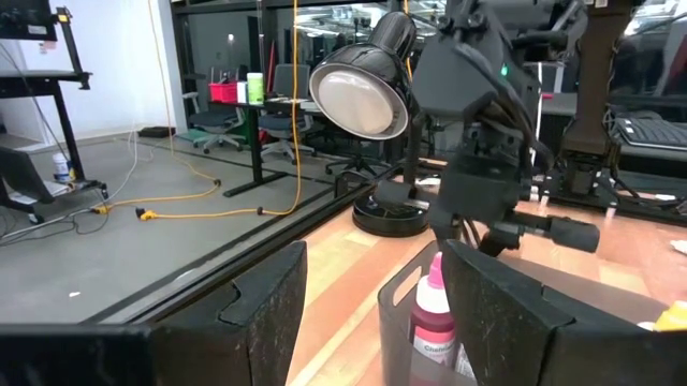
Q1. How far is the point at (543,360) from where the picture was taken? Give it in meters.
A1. It's roughly 0.061 meters from the lens.

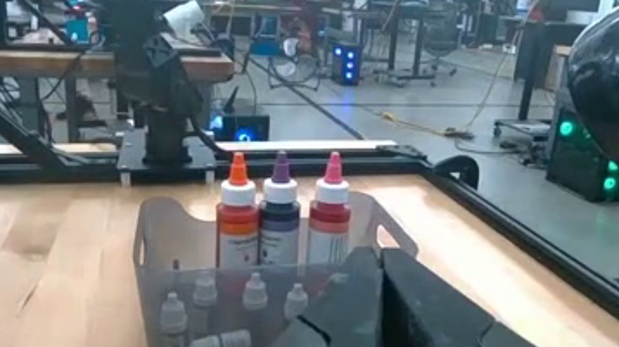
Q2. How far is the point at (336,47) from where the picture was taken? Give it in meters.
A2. It's roughly 4.290 meters from the lens.

